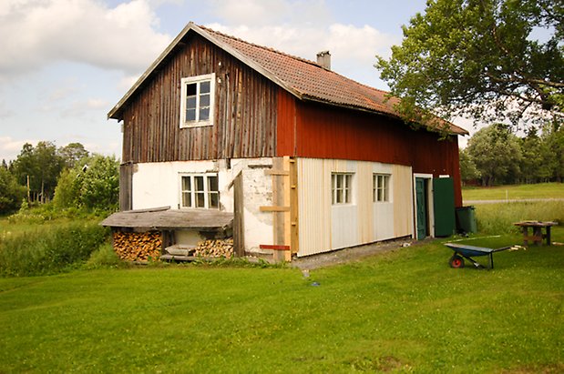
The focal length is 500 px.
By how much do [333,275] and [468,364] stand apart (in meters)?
5.76

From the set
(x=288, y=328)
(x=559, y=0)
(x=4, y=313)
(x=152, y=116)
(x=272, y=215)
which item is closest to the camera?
(x=288, y=328)

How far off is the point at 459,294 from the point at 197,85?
9664 millimetres

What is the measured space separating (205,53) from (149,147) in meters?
3.47

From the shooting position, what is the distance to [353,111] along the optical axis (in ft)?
49.3

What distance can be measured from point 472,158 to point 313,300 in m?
59.8

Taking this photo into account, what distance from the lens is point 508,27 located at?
466 inches

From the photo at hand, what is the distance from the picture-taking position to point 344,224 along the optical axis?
573 inches

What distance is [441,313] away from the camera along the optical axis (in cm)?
746

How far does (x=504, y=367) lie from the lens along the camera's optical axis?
212 inches

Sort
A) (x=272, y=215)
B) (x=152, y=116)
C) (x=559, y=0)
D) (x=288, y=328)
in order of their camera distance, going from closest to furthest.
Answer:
(x=288, y=328), (x=559, y=0), (x=272, y=215), (x=152, y=116)

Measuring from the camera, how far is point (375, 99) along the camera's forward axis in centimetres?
1812

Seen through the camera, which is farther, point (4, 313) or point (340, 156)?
point (340, 156)

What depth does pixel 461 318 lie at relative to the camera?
23.5 feet

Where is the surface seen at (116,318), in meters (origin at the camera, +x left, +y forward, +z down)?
(2.69, 8.16, 2.13)

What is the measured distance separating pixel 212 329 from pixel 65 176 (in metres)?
44.8

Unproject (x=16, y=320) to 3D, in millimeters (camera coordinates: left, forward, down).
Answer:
(4407, 8367, 2226)

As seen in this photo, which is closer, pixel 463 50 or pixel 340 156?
pixel 463 50

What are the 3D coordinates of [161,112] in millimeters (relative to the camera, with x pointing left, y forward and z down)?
(3724, 15586, -2313)

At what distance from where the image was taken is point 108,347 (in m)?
6.73

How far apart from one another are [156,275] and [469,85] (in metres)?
9.26

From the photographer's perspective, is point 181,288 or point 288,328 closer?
point 288,328

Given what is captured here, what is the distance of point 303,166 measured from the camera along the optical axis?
1319 centimetres
